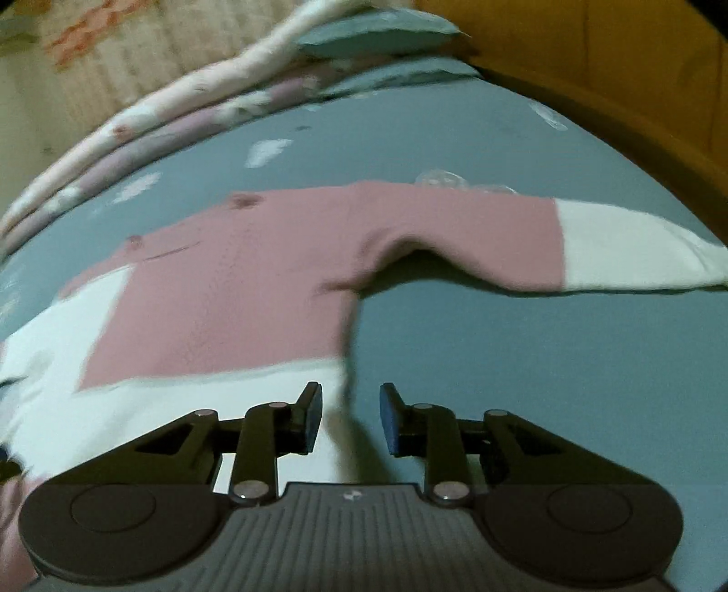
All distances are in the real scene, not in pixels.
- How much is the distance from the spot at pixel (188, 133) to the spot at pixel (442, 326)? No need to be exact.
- 37 inches
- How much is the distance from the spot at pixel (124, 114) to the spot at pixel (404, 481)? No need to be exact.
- 46 inches
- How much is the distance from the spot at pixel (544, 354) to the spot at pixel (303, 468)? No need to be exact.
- 6 inches
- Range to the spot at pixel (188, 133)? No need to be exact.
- 31 inches
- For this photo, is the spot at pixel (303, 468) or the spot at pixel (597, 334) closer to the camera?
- the spot at pixel (303, 468)
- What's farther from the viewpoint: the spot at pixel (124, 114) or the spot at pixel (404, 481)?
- the spot at pixel (124, 114)
